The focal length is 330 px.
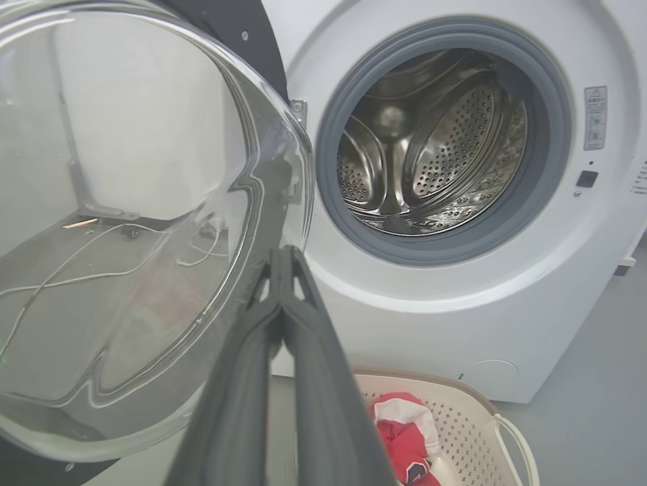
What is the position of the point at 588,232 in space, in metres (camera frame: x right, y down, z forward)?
(0.383, -0.015, 0.498)

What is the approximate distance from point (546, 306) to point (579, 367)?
0.414 metres

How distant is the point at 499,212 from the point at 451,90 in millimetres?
368

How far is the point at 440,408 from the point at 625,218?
40.0 centimetres

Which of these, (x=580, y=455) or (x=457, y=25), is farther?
(x=580, y=455)

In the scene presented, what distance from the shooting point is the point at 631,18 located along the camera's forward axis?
1.187 ft

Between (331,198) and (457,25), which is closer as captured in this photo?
(457,25)

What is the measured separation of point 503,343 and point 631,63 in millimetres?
447

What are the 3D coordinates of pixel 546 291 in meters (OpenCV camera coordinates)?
(0.353, 0.076, 0.547)

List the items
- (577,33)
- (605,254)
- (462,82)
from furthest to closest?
(462,82)
(605,254)
(577,33)

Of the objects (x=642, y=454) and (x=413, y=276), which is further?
(x=642, y=454)

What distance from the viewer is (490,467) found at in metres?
0.504

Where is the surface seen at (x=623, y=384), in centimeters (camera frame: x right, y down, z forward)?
(69.3, 32.7, 79.3)

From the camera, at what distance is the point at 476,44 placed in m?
0.393

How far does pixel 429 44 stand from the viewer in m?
0.395

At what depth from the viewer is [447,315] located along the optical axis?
57.6 cm

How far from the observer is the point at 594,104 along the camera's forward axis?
0.426 m

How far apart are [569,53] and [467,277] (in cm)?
33.1

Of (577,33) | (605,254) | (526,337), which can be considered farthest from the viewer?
(526,337)

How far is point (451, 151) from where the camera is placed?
815 millimetres

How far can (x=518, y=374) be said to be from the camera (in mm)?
651

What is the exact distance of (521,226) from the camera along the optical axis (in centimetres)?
51.4

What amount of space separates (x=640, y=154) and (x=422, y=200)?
1.570 ft
